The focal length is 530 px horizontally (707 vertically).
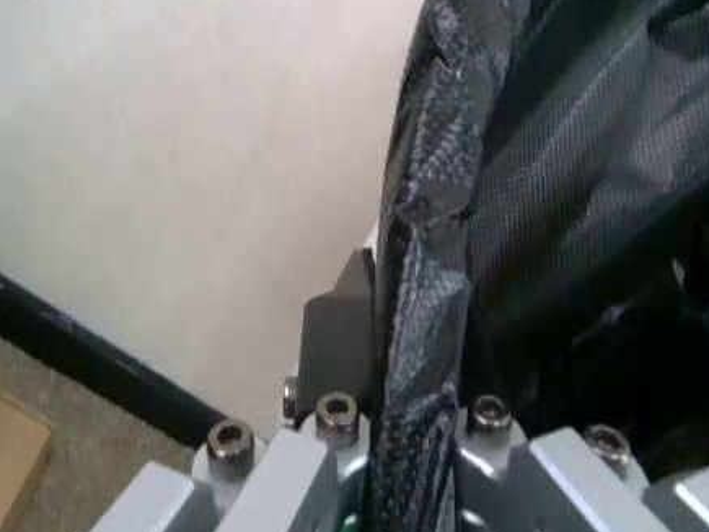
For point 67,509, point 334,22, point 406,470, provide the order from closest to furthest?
point 406,470
point 334,22
point 67,509

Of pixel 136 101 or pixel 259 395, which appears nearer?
pixel 136 101

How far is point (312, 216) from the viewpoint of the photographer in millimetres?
385

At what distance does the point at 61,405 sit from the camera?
0.45 m

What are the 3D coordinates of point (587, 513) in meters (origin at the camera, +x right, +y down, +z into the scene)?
(0.030, 0.024, 0.069)

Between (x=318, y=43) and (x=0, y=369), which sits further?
(x=0, y=369)

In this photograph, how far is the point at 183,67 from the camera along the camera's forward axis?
1.135ft

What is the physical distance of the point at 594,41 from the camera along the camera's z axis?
5.70 inches

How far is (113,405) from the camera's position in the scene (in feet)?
1.58

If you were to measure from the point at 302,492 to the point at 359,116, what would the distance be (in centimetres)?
29.6

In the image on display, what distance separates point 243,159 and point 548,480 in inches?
12.75

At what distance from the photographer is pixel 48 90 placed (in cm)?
35.9

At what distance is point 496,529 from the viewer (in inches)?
3.46

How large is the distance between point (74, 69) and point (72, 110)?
0.02 m

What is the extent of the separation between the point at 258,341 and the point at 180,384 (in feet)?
0.29

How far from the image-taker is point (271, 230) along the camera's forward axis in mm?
393

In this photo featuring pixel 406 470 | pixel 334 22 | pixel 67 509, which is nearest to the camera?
pixel 406 470

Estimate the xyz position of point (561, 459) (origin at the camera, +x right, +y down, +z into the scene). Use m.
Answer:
(0.030, 0.021, 0.077)

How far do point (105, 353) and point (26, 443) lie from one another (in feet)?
0.33

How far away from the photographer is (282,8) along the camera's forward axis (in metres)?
0.33

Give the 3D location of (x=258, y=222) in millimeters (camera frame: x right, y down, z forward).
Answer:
(-72, -24, 391)

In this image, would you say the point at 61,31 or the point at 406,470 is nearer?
the point at 406,470

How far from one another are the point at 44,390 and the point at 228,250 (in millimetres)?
206
